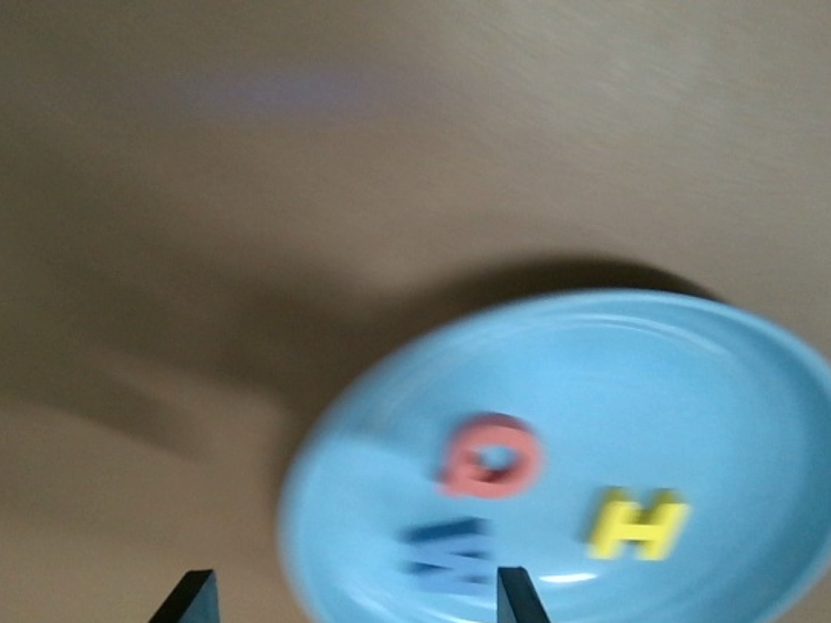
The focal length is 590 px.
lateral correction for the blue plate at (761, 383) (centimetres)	right 13
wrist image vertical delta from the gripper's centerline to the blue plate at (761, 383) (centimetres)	up 5
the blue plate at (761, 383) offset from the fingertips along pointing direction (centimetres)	3
